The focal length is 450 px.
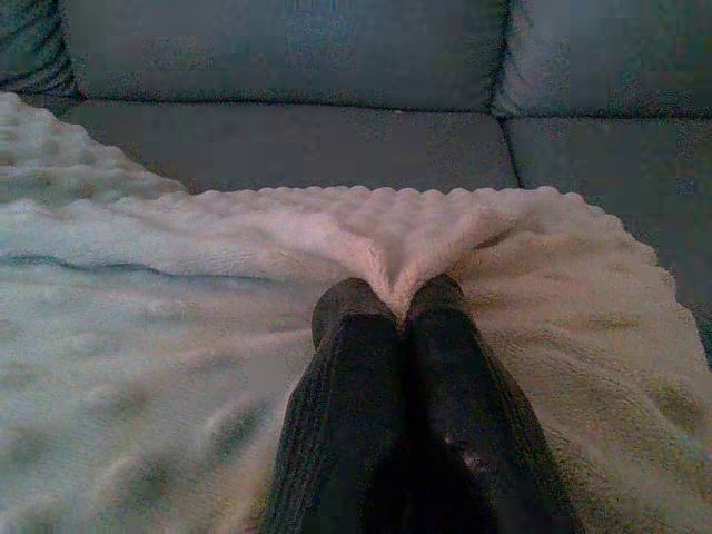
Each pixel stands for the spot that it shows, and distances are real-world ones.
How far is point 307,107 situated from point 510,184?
0.242 metres

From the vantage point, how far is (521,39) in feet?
1.601

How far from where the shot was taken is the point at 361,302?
0.083 meters

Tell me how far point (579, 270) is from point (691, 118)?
0.488 m

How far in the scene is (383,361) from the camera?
0.217ft

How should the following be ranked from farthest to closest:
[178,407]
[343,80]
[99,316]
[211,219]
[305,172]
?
[343,80]
[305,172]
[211,219]
[99,316]
[178,407]

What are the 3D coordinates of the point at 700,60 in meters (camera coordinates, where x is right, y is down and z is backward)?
(0.352, -0.205, -0.453)

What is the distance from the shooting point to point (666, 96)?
1.558 ft

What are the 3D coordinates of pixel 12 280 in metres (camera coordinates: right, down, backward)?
(-0.093, 0.005, -0.121)

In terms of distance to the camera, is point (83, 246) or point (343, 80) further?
point (343, 80)

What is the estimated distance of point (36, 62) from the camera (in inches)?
21.55

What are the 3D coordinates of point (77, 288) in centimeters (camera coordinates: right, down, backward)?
(-7.4, 0.7, -11.8)

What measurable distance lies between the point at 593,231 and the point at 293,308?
0.101m

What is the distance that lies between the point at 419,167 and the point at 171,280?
0.355m

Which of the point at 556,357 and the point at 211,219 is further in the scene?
the point at 211,219

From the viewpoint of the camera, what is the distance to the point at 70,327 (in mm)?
108

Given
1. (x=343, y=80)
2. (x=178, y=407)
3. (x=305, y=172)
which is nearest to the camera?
(x=178, y=407)

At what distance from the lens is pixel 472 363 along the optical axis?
6.5 centimetres

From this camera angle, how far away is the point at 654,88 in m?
0.473

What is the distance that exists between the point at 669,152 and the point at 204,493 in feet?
1.712

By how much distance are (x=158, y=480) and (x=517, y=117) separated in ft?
1.728

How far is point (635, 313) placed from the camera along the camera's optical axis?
4.35 inches

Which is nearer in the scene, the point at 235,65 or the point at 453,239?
the point at 453,239
